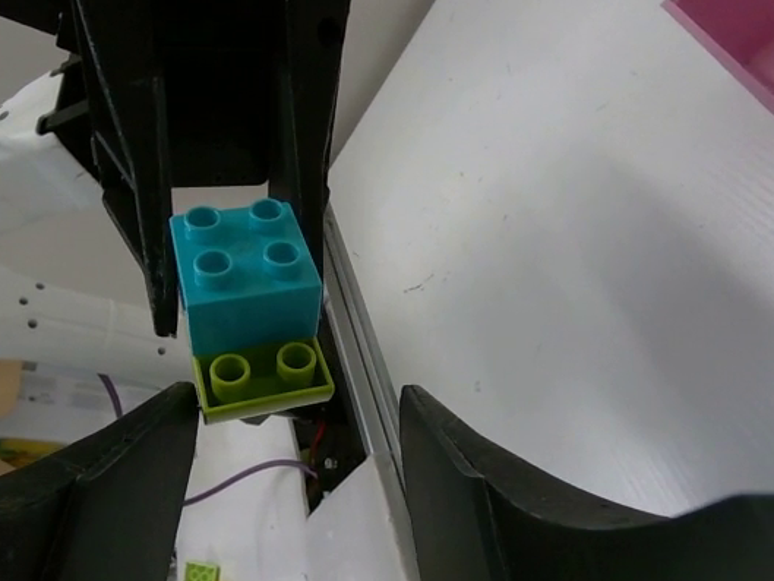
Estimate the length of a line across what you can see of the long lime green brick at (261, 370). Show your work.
Physical size ≈ 1.7 cm
Endpoints: (257, 346), (270, 413)
Apparent size = sqrt((270 - 257)^2 + (413 - 346)^2) = 68 px
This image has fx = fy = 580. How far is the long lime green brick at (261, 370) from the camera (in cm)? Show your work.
Depth = focal length * physical size / apparent size = 580 * 1.7 / 68 = 14.5 cm
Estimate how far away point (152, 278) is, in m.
0.156
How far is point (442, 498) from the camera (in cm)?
9.4
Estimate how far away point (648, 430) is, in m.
0.314
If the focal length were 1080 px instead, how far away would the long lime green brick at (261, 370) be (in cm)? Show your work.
Depth = focal length * physical size / apparent size = 1080 * 1.7 / 68 = 27.0 cm
